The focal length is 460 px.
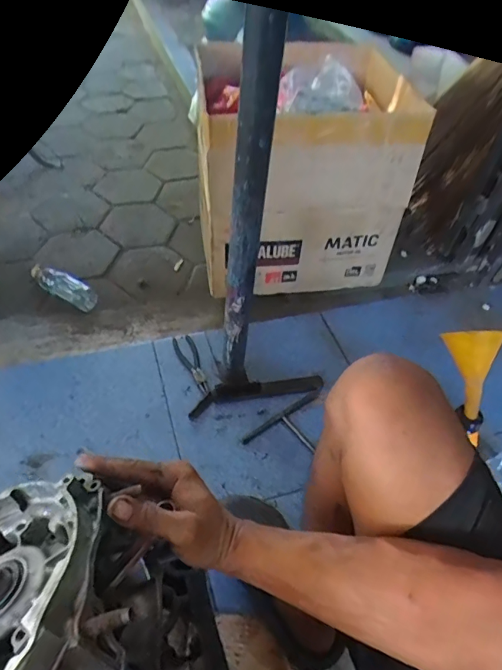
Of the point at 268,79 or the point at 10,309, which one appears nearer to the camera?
the point at 268,79

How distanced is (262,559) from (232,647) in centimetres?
37.3

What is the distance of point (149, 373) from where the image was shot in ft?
3.031

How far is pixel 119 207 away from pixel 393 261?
0.769 meters

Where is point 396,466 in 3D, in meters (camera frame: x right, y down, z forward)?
(0.120, 0.107, 0.375)

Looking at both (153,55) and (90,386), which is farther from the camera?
(153,55)

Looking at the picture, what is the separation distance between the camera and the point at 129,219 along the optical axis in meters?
1.290

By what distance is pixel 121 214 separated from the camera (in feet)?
4.256

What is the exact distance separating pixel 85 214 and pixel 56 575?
46.55 inches

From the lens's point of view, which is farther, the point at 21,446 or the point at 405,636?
the point at 21,446

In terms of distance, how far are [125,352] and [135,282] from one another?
0.266m

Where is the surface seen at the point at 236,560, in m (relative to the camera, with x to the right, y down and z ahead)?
(-0.012, 0.184, 0.374)

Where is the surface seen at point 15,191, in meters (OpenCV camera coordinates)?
(-0.697, -0.423, 1.357)

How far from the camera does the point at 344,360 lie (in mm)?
1011

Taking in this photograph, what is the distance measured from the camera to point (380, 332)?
1.123 m

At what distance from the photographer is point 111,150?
146.4cm

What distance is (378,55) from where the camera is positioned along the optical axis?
3.448 ft

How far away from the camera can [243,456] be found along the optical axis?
0.831 m

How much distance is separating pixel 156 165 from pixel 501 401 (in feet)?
3.829

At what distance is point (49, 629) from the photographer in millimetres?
266

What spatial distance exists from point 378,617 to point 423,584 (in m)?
0.042

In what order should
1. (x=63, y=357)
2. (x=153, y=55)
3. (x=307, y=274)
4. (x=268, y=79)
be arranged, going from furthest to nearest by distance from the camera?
(x=153, y=55) > (x=307, y=274) > (x=63, y=357) > (x=268, y=79)

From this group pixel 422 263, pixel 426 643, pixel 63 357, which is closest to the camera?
pixel 426 643
